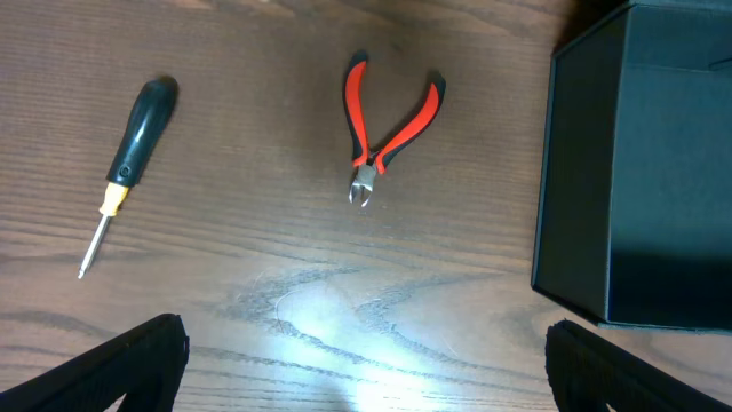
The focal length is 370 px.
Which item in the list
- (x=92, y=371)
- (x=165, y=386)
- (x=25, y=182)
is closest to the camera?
(x=92, y=371)

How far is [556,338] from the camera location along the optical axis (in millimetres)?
92

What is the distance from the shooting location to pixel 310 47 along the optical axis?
0.273 metres

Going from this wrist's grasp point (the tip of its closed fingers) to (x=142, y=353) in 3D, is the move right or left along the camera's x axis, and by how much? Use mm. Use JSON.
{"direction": "left", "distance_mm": 47}

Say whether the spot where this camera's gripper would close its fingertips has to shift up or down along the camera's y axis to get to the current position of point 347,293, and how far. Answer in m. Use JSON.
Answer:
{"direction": "down", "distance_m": 0.031}

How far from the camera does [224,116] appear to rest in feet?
0.890

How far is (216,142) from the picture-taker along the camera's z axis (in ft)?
0.890

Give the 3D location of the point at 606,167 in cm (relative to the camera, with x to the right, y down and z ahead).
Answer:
(13.5, -2.2, 20.9)

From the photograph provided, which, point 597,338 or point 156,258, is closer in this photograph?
point 597,338

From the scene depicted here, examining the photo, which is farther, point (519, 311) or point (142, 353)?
point (519, 311)

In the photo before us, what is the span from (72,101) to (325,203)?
0.646ft

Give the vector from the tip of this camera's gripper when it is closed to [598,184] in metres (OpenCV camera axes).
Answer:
(0.135, -0.046, 0.120)

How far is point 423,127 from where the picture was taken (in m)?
0.267

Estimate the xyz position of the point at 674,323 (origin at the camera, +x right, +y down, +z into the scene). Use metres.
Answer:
(0.183, 0.070, 0.221)

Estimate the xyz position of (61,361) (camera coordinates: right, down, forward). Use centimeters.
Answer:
(-22.7, 11.4, 27.1)

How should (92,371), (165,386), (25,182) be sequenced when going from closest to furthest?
(92,371) < (165,386) < (25,182)

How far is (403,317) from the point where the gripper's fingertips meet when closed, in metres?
0.195

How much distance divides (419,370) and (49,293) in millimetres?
280

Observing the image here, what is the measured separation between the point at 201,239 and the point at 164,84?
0.116 meters

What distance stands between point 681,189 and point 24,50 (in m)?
0.500

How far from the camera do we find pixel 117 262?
27.1 centimetres

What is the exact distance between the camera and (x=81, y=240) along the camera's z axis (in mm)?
269

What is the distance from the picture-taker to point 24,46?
10.39 inches

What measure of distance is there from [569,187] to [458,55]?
0.124m

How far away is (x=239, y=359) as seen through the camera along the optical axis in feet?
0.909

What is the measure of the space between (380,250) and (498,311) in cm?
10.3

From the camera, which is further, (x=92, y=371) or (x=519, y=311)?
(x=519, y=311)
